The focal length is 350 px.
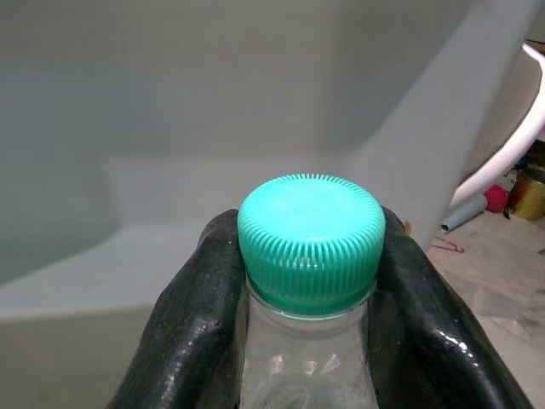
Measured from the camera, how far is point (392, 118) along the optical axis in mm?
223

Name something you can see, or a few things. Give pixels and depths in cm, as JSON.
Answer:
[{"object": "teal cap", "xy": [311, 229], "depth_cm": 6.6}]

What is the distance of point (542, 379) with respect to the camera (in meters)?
0.892

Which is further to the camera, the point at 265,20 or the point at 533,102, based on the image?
the point at 533,102

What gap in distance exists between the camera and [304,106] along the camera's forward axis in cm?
23.0

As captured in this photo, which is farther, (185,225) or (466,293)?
(466,293)

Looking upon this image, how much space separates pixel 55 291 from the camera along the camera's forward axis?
9.15 inches

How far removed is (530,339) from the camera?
0.980 metres

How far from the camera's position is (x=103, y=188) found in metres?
0.241

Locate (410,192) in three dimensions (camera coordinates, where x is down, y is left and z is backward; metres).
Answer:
(-0.005, -0.089, -0.220)

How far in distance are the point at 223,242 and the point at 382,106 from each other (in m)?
0.186

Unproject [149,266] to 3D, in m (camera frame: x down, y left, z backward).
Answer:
(0.048, 0.090, -0.252)

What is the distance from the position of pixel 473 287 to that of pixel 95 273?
1.194 m

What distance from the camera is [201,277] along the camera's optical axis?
0.063m

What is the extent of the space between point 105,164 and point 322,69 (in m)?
0.156

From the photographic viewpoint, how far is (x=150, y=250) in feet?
0.859

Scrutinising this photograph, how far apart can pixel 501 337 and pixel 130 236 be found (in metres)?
1.106

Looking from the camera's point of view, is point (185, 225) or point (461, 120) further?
point (185, 225)
